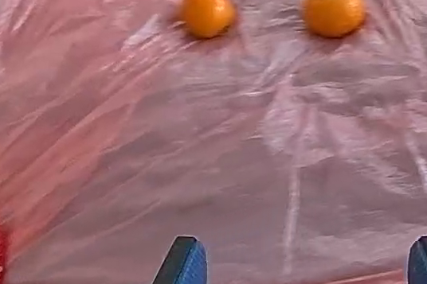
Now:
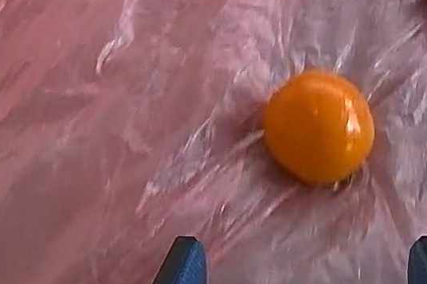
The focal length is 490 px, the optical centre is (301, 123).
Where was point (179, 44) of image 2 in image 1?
out of view
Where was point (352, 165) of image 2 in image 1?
[219, 25]
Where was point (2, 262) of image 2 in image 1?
[55, 84]
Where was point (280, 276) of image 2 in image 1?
[183, 68]
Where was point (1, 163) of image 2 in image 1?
[55, 48]
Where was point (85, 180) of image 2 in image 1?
[97, 46]
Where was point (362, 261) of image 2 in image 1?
[221, 59]
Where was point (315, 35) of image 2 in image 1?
out of view
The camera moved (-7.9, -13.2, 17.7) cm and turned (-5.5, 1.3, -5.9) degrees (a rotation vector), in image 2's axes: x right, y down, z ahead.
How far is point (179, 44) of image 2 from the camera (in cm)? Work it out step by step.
Match in image 1: out of view, so can't triangulate
Depth by eye ≈ 20.4 cm
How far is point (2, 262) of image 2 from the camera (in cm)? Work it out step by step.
Match in image 1: (55, 84)
Lens distortion: too large to triangulate
Depth by eye ≈ 15.0 cm
